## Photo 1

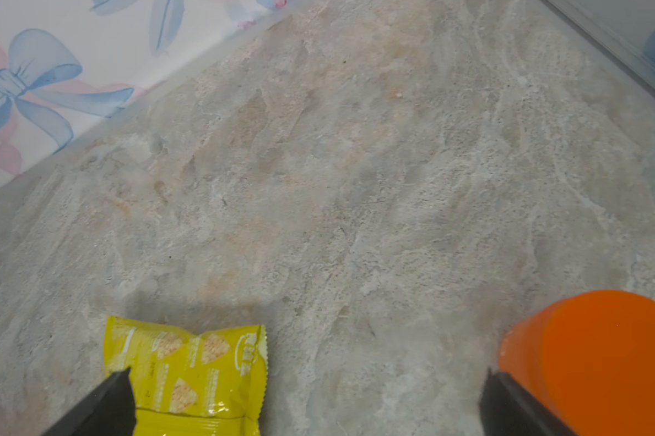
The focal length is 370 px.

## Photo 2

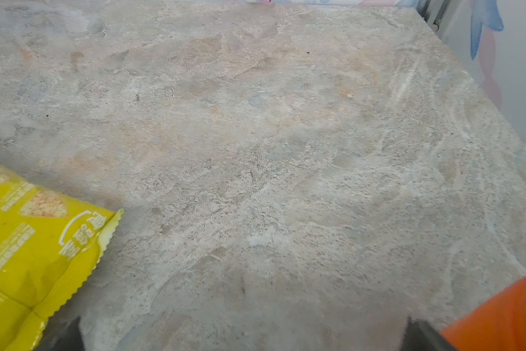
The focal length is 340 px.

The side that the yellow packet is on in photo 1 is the left.
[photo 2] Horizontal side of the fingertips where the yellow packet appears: left
